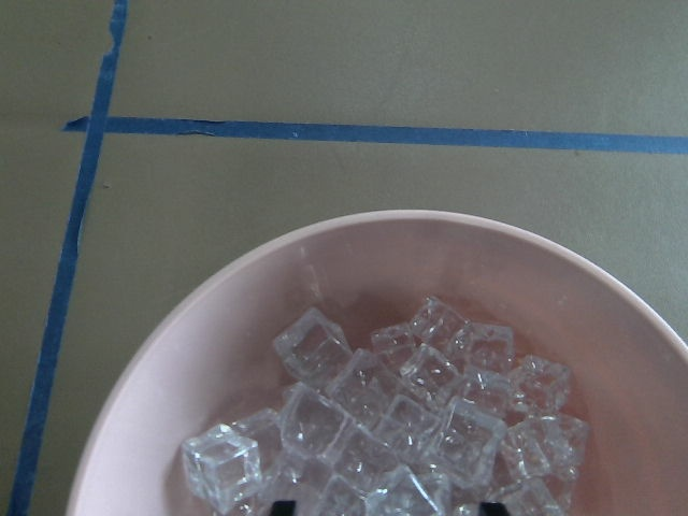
Question: please estimate depth for the point at (x=524, y=92)
Answer: 28.2 cm

Question: In the actual world, the point at (x=524, y=92) is how far from the point at (x=510, y=482)?
Answer: 20.5 cm

Question: distance from camera to the point at (x=510, y=482)?
Answer: 19.5 cm

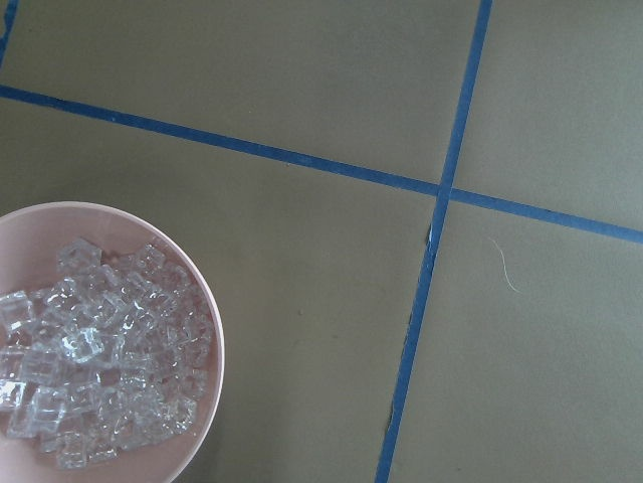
Question: please estimate depth for the point at (x=389, y=261)
Answer: 39.3 cm

Question: In the actual world, the point at (x=256, y=244) is how far from the point at (x=404, y=168)?
Answer: 14.2 cm

Question: distance from camera to the point at (x=536, y=36)?
Answer: 40.5 cm

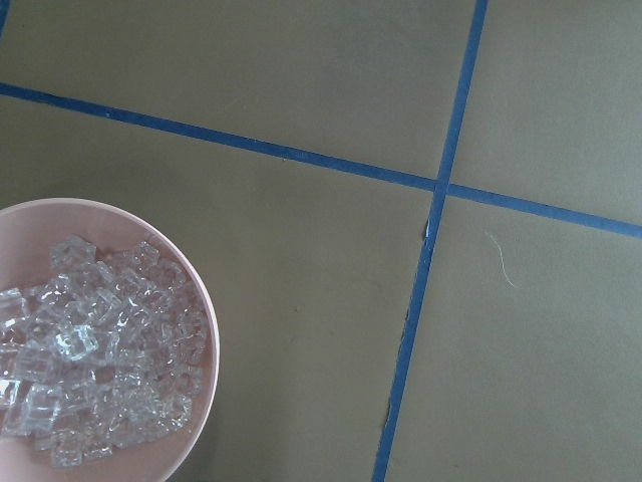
Question: please estimate depth for the point at (x=342, y=91)
Answer: 39.7 cm

Question: In the actual world, the point at (x=342, y=91) is how far from the point at (x=139, y=320)?
Answer: 24.7 cm

Question: distance from camera to the point at (x=109, y=417)?
Answer: 34.2 cm

